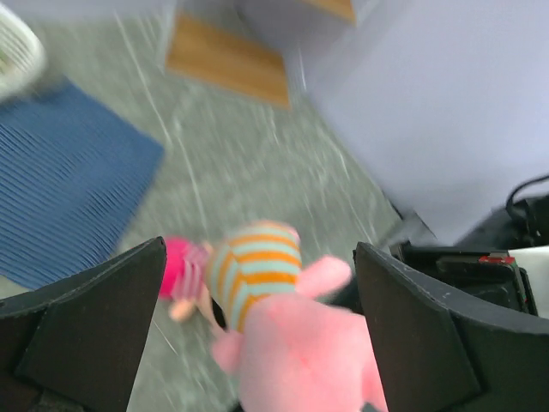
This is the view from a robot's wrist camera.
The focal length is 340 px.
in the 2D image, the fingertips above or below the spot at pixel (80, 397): above
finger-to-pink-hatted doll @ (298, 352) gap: 3.5 inches
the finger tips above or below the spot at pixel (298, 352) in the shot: above
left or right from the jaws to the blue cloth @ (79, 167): left
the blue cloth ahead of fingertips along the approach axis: 10.0 inches
